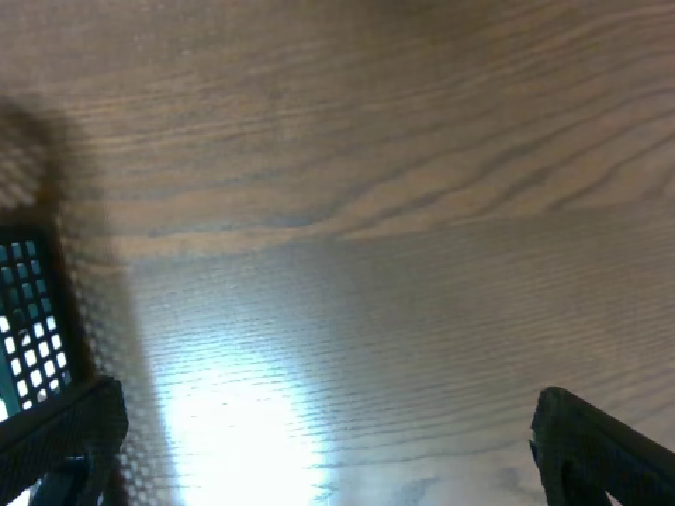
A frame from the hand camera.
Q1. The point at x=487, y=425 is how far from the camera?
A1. I'd estimate 12.9 inches.

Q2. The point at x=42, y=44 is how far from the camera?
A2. I'd estimate 11.2 inches.

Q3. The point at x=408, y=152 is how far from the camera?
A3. I'd estimate 11.9 inches.

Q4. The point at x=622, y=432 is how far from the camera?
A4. I'd estimate 2.9 inches.

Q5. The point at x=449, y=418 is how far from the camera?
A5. I'd estimate 12.8 inches.

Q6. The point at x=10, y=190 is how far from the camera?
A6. I'd estimate 11.6 inches.

